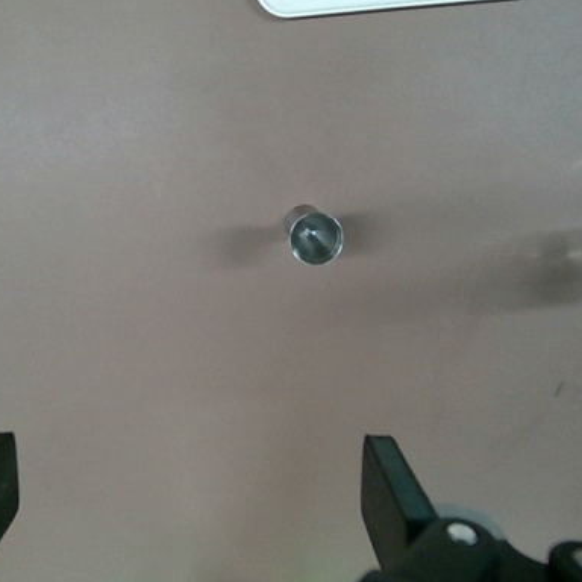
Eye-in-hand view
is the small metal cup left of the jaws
Nope.
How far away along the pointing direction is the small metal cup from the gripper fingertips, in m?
Something like 0.364 m.
